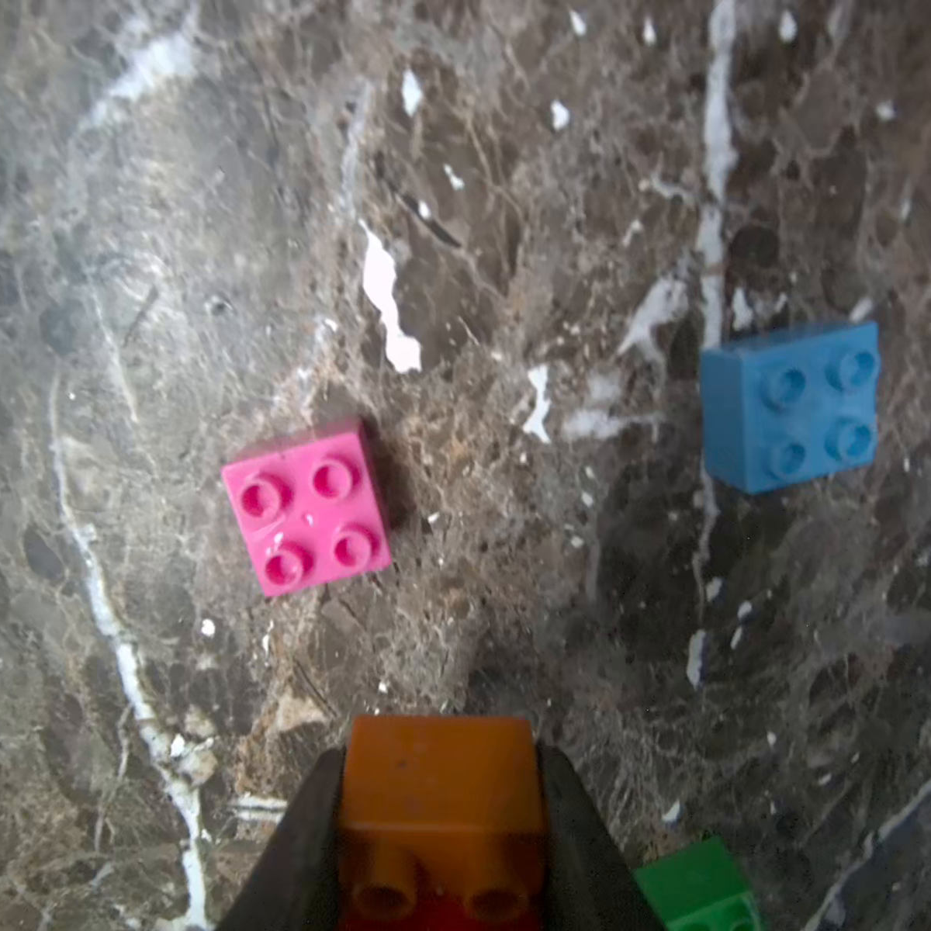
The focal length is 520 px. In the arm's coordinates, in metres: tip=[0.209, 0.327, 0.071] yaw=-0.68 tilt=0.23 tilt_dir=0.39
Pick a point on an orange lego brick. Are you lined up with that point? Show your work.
Orange lego brick: pixel (442, 786)
Spot straight below the gripper: (434, 776)
Offset right in the image ≈ 0.000 m
Offset up in the image ≈ 0.011 m
Image right, in the arm's axes = (cos(yaw), sin(yaw)) = (cos(-0.68), sin(-0.68)) = (0.778, -0.629)
Image up, in the arm's axes = (-sin(yaw), cos(yaw)) = (0.629, 0.778)
Move = offset right × image right + offset up × image up = 0.000 × (0.778, -0.629) + 0.011 × (0.629, 0.778) = (0.007, 0.009) m
New position = tip + move = (0.209, 0.327) + (0.007, 0.009) = (0.216, 0.336) m
Length of the move = √(0.007² + 0.009²) = 0.011 m
Lined up (within 0.02 m)? 0.011 < 0.02, so yes
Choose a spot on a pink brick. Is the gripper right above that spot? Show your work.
Pink brick: pixel (306, 507)
Spot straight below the gripper: (434, 776)
Offset right in the image ≈ -0.025 m
Offset up in the image ≈ 0.036 m
Image right, in the arm's axes = (cos(yaw), sin(yaw)) = (cos(-0.68), sin(-0.68)) = (0.778, -0.629)
Image up, in the arm's axes = (-sin(yaw), cos(yaw)) = (0.629, 0.778)
Move = offset right × image right + offset up × image up = -0.025 × (0.778, -0.629) + 0.036 × (0.629, 0.778) = (0.003, 0.044) m
New position = tip + move = (0.209, 0.327) + (0.003, 0.044) = (0.212, 0.371) m
Length of the move = √(0.003² + 0.044²) = 0.044 m
Lined up (within 0.02 m)? 0.044 ≥ 0.02, so no
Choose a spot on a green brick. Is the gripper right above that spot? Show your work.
Green brick: pixel (702, 886)
Spot straight below the gripper: (434, 776)
Offset right in the image ≈ 0.095 m
Offset up in the image ≈ -0.094 m
Image right, in the arm's axes = (cos(yaw), sin(yaw)) = (cos(-0.68), sin(-0.68)) = (0.778, -0.629)
Image up, in the arm's axes = (-sin(yaw), cos(yaw)) = (0.629, 0.778)
Move = offset right × image right + offset up × image up = 0.095 × (0.778, -0.629) + (-0.094) × (0.629, 0.778) = (0.015, -0.133) m
New position = tip + move = (0.209, 0.327) + (0.015, -0.133) = (0.224, 0.194) m
Length of the move = √(0.015² + (-0.133)²) = 0.134 m
Lined up (within 0.02 m)? 0.134 ≥ 0.02, so no
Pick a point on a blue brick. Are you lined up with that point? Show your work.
Blue brick: pixel (789, 407)
Spot straight below the gripper: (434, 776)
Offset right in the image ≈ 0.085 m
Offset up in the image ≈ 0.057 m
Image right, in the arm's axes = (cos(yaw), sin(yaw)) = (cos(-0.68), sin(-0.68)) = (0.778, -0.629)
Image up, in the arm's axes = (-sin(yaw), cos(yaw)) = (0.629, 0.778)
Move = offset right × image right + offset up × image up = 0.085 × (0.778, -0.629) + 0.057 × (0.629, 0.778) = (0.102, -0.009) m
New position = tip + move = (0.209, 0.327) + (0.102, -0.009) = (0.311, 0.318) m
Length of the move = √(0.102² + (-0.009)²) = 0.102 m
Lined up (within 0.02 m)? 0.102 ≥ 0.02, so no
